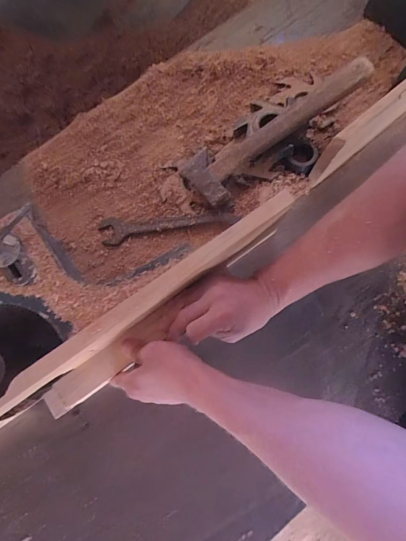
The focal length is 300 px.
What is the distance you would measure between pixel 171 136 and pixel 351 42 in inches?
14.30

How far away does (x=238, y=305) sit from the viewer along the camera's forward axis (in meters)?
0.356

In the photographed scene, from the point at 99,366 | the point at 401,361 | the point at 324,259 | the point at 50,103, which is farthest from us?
the point at 50,103

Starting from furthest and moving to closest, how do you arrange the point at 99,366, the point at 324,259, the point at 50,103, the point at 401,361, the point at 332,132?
the point at 50,103
the point at 332,132
the point at 401,361
the point at 99,366
the point at 324,259

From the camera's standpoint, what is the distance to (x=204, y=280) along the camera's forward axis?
38.7 cm

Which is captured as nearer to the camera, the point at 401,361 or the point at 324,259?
the point at 324,259

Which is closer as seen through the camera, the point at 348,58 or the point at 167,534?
the point at 167,534

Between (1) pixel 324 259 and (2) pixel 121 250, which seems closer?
(1) pixel 324 259

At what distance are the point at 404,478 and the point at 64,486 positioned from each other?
1.369 feet

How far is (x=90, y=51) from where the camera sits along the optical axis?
963mm

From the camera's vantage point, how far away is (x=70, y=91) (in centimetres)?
91.9

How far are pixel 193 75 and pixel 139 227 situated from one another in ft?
0.943

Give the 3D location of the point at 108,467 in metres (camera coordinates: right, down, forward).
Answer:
(-0.130, 0.272, 0.416)

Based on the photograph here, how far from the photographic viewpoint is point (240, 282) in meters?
0.384

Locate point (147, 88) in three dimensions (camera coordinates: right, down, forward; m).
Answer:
(-0.095, -0.310, 0.514)

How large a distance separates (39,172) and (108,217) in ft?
0.455

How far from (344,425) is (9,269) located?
37.3 cm

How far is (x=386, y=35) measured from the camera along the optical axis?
542 millimetres

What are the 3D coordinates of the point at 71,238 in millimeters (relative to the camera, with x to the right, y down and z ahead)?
(-211, -52, 482)

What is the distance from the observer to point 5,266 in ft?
1.138

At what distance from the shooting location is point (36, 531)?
0.402 metres

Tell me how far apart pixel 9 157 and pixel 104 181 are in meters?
0.542

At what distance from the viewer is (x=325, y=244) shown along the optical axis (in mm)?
350
